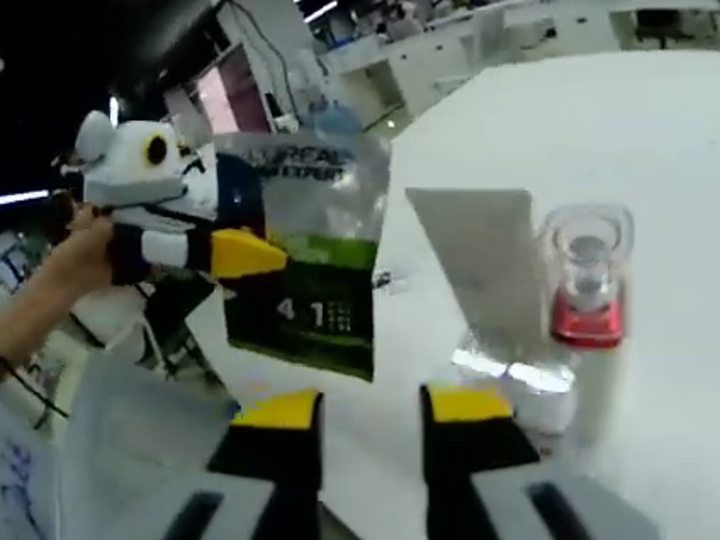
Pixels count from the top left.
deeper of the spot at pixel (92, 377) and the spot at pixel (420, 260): spot at pixel (420, 260)
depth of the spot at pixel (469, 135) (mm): 646
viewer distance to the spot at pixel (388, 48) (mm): 3025
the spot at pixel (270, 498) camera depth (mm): 63
